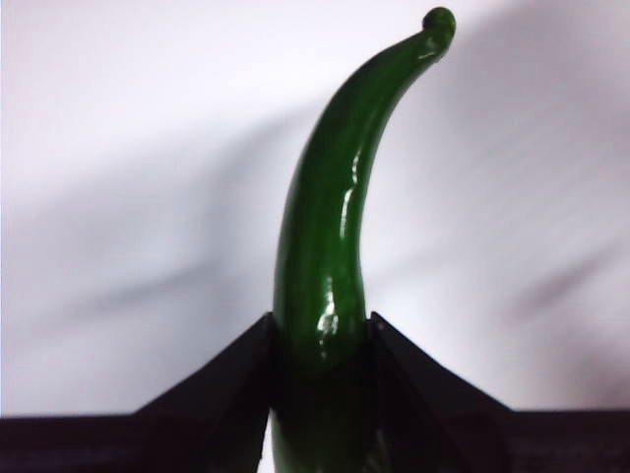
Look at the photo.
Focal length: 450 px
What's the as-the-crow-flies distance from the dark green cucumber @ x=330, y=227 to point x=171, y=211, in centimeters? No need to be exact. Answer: 17
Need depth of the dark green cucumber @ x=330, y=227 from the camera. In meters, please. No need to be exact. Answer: 0.11
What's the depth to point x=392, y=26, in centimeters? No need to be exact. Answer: 28
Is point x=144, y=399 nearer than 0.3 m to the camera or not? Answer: yes
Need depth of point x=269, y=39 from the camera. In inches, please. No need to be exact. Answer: 11
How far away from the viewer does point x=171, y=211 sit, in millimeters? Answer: 254
